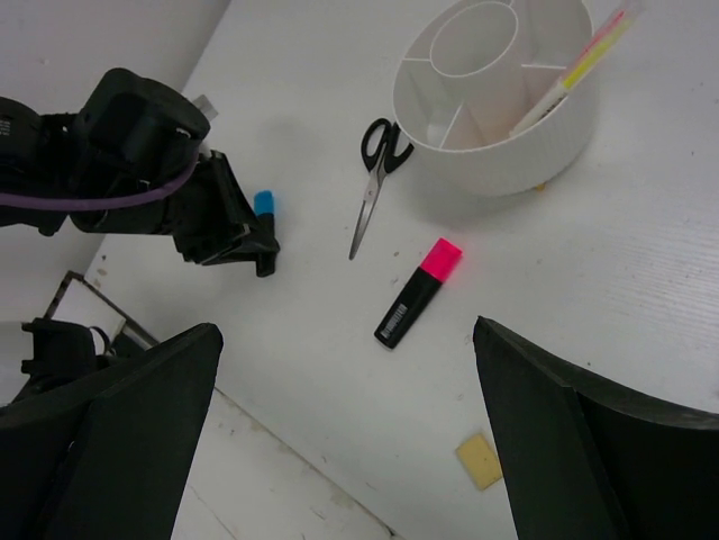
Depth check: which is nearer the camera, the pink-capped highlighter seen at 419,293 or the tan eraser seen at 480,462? The tan eraser.
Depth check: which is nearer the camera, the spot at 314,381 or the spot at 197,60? The spot at 314,381.
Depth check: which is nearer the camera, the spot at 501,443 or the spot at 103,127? The spot at 501,443.
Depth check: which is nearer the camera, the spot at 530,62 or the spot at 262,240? The spot at 530,62.
